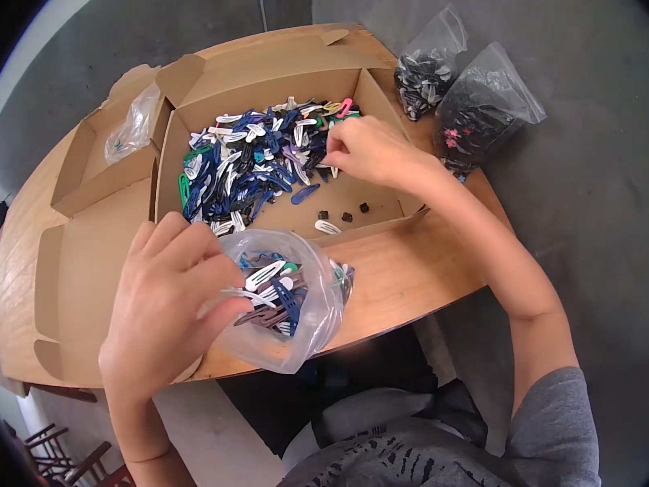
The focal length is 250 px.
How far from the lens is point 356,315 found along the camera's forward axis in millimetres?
293

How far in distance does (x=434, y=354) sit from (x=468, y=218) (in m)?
0.689

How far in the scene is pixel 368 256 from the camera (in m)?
0.317

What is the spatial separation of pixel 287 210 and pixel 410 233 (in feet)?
0.553

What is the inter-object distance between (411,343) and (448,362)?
45.1cm

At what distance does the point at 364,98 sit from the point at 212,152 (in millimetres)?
257

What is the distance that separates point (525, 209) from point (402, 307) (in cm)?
26.5

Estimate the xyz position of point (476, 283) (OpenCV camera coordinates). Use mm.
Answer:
(211, 56, 299)

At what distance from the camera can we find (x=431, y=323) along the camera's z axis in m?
0.775

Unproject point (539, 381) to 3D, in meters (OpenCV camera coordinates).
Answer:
(0.187, 0.123, 0.133)

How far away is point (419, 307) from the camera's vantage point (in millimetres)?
295

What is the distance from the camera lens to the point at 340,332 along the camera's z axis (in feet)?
0.945

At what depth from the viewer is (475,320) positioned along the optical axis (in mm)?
532

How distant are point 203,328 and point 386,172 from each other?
186mm

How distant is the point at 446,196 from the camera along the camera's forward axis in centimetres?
18.9

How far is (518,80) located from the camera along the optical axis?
7.29 inches

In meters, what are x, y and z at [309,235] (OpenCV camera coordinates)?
(-0.019, -0.010, 0.321)

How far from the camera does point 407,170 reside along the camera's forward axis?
196 millimetres
